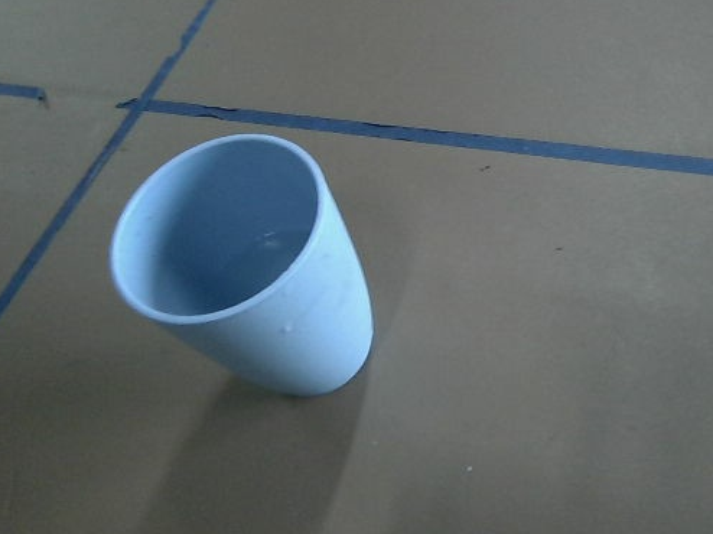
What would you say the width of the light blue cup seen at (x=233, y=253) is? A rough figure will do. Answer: About 8 cm, judging by the image.
